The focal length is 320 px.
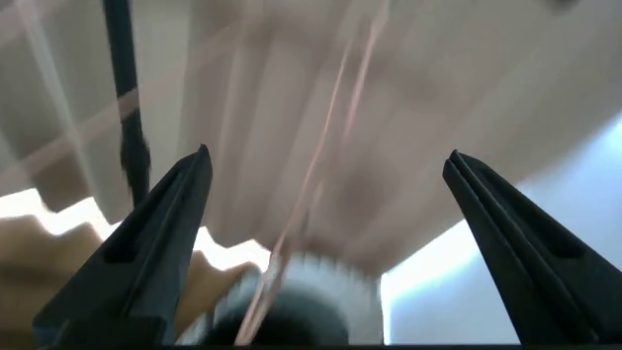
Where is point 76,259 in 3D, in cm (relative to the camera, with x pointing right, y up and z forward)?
(-70.2, -25.4, 94.2)

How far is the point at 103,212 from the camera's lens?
1.015 metres

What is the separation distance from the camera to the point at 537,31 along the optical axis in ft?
1.734

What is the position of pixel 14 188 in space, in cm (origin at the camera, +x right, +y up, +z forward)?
(-85.0, -3.8, 89.7)

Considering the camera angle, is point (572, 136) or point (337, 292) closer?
point (572, 136)

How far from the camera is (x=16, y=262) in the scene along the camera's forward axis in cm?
88.3

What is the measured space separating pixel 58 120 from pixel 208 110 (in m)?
0.342

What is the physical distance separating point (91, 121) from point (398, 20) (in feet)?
2.179

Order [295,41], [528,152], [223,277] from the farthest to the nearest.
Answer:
[223,277], [528,152], [295,41]

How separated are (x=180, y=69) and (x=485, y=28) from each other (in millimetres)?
535

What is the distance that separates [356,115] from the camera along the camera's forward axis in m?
0.684

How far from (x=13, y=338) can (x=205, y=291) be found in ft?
1.575

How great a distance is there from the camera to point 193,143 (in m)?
0.756

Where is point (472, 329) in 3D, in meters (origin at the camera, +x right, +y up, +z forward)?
(0.393, -0.376, 0.771)

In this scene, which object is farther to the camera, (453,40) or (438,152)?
(438,152)

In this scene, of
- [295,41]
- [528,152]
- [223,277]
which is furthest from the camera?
[223,277]

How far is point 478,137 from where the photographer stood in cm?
73.1

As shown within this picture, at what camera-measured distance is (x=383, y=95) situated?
2.101 ft

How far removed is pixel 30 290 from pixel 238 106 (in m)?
0.804

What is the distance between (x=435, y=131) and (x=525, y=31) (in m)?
0.253

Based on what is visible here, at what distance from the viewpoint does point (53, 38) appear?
535mm

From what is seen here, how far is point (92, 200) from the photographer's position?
969 mm

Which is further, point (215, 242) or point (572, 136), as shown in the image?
point (215, 242)
